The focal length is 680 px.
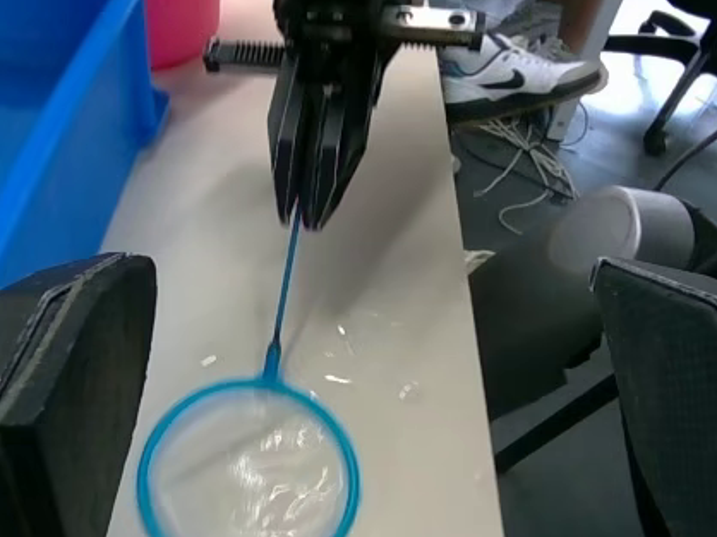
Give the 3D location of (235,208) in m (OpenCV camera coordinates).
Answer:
(-0.058, -0.028, 0.320)

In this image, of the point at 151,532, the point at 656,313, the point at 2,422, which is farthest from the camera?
the point at 151,532

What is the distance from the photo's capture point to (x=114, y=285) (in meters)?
0.079

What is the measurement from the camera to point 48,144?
20.8 centimetres

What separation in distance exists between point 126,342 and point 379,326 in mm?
211

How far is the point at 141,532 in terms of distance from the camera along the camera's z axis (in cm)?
21.8

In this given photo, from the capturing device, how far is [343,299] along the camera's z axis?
298mm

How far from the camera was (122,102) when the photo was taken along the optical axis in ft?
0.932

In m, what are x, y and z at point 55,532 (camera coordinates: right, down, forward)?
(-0.029, 0.025, 0.062)

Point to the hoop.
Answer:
[247, 484]

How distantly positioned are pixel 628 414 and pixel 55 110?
196mm

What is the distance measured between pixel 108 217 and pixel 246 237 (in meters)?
0.060

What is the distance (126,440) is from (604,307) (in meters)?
0.070

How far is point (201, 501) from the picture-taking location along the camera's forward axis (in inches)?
8.86

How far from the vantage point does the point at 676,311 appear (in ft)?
0.264

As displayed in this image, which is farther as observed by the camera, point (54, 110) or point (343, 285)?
point (343, 285)

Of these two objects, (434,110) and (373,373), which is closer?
(373,373)

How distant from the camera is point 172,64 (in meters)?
0.377
